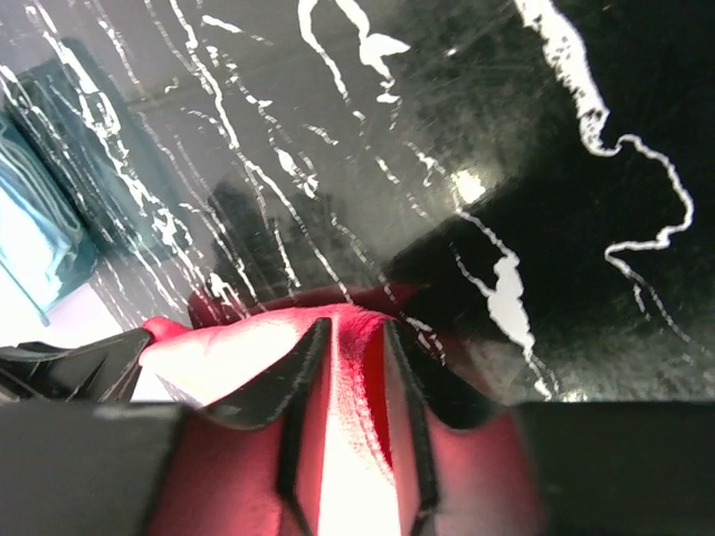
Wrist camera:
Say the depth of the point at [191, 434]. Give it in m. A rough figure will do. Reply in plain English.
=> Somewhere near 0.04 metres.
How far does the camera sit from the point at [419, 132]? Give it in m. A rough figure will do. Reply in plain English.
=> Its depth is about 0.10 metres.
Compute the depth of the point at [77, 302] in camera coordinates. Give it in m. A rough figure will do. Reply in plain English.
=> The point at [77, 302] sits about 0.68 metres away.
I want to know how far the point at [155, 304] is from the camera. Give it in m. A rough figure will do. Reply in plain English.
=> Close to 0.41 metres.
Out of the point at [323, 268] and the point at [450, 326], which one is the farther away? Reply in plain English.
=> The point at [323, 268].
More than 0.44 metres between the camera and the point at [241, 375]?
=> no
